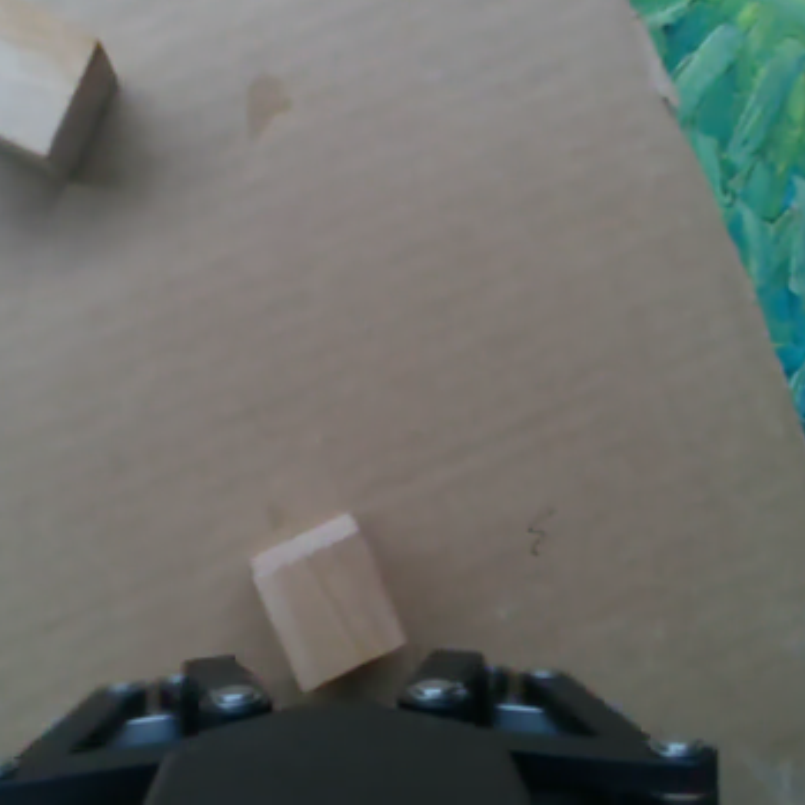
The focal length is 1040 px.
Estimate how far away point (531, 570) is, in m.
0.283
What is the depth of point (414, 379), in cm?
28.0
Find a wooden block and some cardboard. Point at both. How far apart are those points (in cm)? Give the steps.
Wooden block: pixel (328, 605), depth ~ 25.0 cm
Cardboard: pixel (1, 390), depth ~ 27.0 cm
Gap across the image ~ 10.0 cm
Depth gap = 27.0 - 25.0 = 2.0 cm
Straight-line distance = sqrt(gap across the image**2 + depth gap**2) = sqrt(10.0**2 + 2.0**2) = 10.2 cm
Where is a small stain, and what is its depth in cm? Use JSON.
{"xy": [271, 102], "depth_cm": 27.6}
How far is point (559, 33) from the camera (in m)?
0.284
